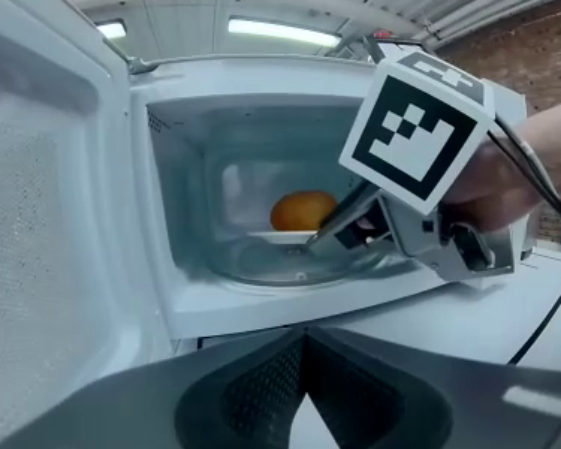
Please identify which of the microwave at (156, 291) and the orange at (301, 208) is nearest the camera.
Answer:
the microwave
Estimate the camera's range to point (317, 27).
Answer:
2191mm
Estimate the real-world distance between the microwave at (156, 291) and the orange at (301, 208).
Answer:
177mm
